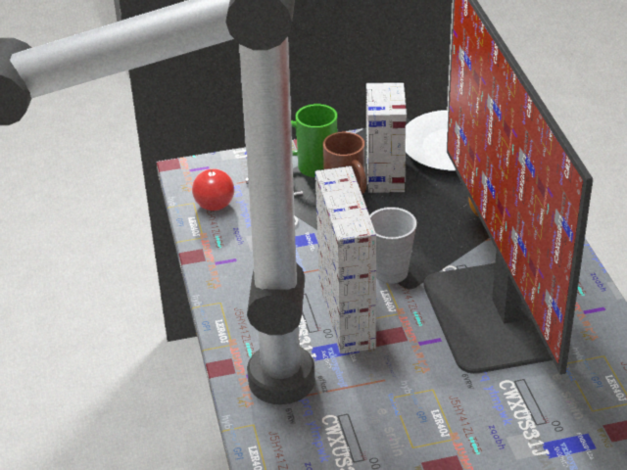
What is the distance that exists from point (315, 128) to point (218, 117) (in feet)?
1.711

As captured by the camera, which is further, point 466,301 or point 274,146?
point 466,301

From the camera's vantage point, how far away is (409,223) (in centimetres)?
194.4

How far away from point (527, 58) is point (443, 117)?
167.7cm

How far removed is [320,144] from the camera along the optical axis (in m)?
2.142

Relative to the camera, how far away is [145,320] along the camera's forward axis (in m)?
3.013

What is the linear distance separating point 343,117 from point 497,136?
968 mm

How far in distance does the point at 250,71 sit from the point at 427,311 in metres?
0.607

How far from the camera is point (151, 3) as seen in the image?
2.403 metres

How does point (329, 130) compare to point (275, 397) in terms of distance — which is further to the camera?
point (329, 130)

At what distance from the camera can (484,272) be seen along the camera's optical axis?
1965mm

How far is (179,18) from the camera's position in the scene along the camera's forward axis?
4.633 ft

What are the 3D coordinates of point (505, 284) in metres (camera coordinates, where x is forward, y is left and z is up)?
(1.837, -0.280, -0.072)

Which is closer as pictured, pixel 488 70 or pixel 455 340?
pixel 488 70

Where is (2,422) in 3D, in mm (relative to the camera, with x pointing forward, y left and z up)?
(2771, 685, -413)

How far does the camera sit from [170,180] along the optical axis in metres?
2.191

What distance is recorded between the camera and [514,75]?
5.303ft
